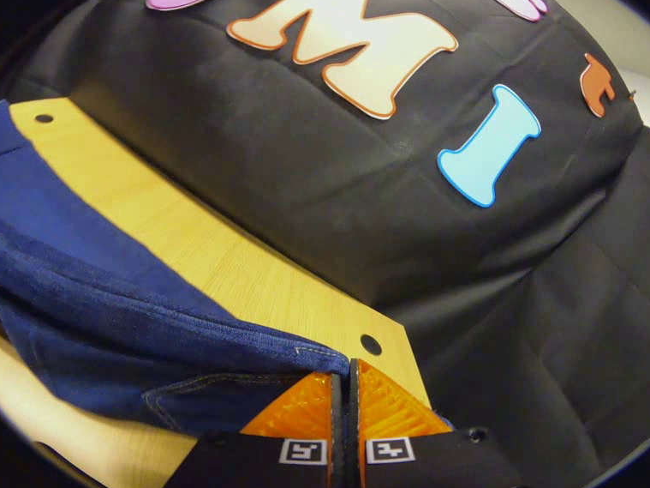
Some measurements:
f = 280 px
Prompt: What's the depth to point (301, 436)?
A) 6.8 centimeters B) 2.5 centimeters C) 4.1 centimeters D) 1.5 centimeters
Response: A

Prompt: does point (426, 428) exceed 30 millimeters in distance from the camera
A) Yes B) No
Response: A

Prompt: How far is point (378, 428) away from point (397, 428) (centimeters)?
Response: 0.6 centimeters.

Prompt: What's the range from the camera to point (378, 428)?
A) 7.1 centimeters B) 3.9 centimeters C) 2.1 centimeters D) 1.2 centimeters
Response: A

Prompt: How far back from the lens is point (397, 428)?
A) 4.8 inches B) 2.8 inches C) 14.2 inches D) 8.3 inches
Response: B

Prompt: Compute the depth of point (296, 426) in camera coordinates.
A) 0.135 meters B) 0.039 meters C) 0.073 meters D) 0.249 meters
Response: C

